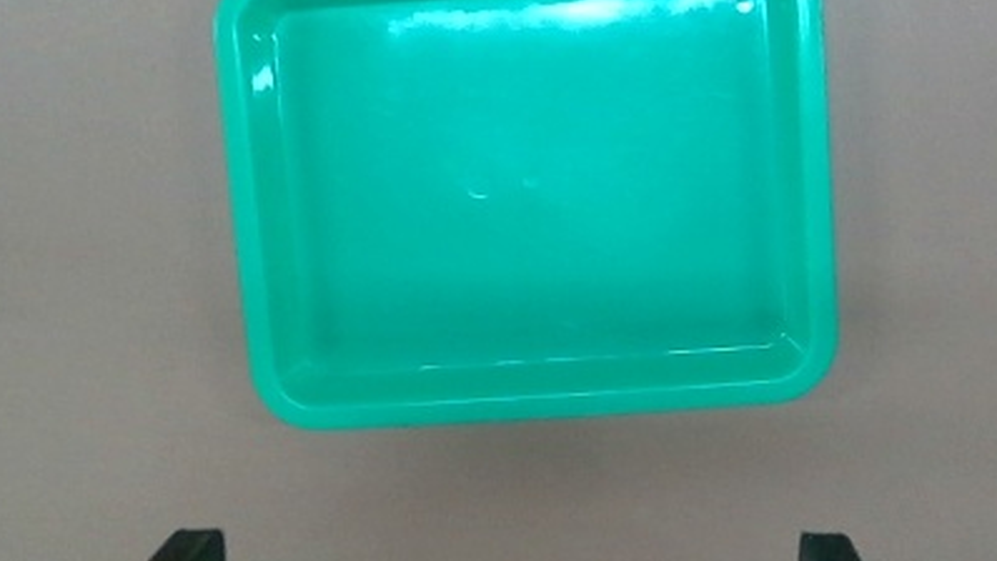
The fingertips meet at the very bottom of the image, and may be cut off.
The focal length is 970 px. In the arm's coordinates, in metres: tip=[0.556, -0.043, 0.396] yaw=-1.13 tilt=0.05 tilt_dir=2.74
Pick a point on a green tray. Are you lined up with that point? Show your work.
Green tray: at (532, 166)
Spot straight below the gripper: (587, 208)
Gap right in the picture: about -0.032 m
Gap up in the picture: about 0.025 m
Picture right, in the arm's axes = (cos(yaw), sin(yaw)) = (cos(-1.13), sin(-1.13)) = (0.427, -0.904)
Picture up, in the arm's axes = (-sin(yaw), cos(yaw)) = (0.904, 0.427)
Move = gap right * picture right + gap up * picture up = -0.032 * (0.427, -0.904) + 0.025 * (0.904, 0.427) = (0.009, 0.040) m
Goal = tip + move = (0.556, -0.043) + (0.009, 0.040) = (0.565, -0.003) m
Distance to move = sqrt(0.009^2 + 0.040^2) = 0.041 m
Lined up (within 0.02 m)? 0.041 >= 0.02, so no
